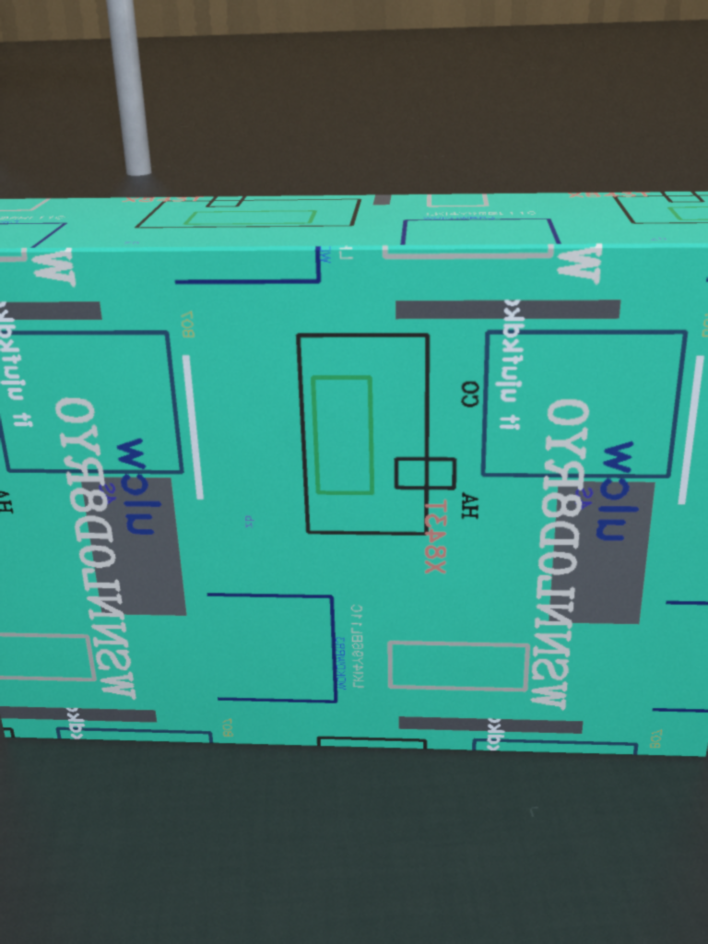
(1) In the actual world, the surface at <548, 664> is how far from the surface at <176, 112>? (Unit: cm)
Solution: 153.0 cm.
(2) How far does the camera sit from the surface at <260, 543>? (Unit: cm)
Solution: 29.5 cm.
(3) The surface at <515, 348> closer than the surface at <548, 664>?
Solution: Yes.
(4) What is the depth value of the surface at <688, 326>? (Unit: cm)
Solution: 25.9 cm.
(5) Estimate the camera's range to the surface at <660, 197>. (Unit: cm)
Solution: 29.6 cm.
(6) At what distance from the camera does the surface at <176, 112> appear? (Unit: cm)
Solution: 166.3 cm.
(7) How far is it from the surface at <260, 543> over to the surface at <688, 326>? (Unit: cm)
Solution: 12.7 cm.
